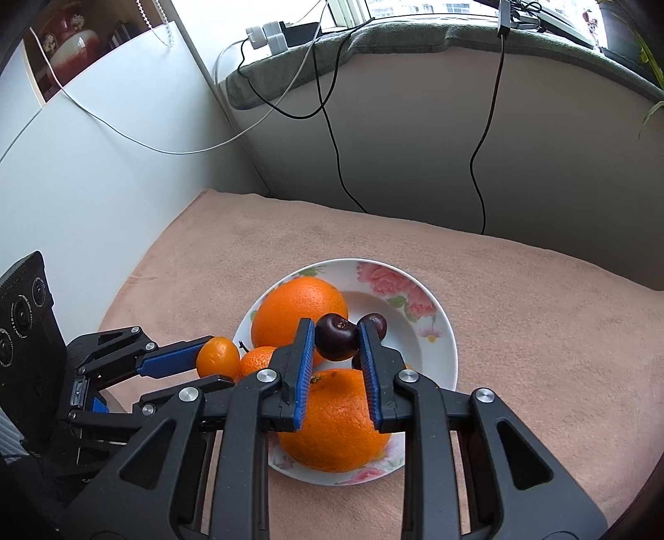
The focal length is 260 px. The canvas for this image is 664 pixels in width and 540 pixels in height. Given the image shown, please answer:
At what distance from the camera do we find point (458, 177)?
0.32 metres

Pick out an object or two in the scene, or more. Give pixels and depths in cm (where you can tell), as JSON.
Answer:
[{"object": "dark cherry", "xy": [336, 337], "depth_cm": 11.6}, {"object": "kumquat", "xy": [218, 357], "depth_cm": 11.7}, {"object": "bowl", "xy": [436, 328], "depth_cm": 16.1}, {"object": "white panel", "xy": [103, 174]}, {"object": "peach cloth", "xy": [518, 332], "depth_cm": 15.9}]

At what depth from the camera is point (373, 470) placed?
0.12 m

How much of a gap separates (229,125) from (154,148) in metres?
0.18

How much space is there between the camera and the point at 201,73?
369 mm

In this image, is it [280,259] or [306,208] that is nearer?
[280,259]

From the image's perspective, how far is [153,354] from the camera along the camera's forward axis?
11.7 centimetres

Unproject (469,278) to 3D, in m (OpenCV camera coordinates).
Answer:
(0.120, 0.013, 0.202)

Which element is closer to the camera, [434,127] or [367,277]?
[367,277]

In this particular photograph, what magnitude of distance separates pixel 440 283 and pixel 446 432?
0.17m

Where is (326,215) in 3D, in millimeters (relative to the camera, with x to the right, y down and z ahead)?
(-9, -58, 308)

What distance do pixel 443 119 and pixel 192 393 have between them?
1.144ft

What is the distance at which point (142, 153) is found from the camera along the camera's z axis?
338 mm

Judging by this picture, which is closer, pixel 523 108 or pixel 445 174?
pixel 523 108

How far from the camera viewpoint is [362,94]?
29.2 cm

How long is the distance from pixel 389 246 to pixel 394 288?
69 mm

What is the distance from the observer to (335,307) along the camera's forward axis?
0.557 feet

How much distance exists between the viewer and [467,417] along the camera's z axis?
0.06 meters
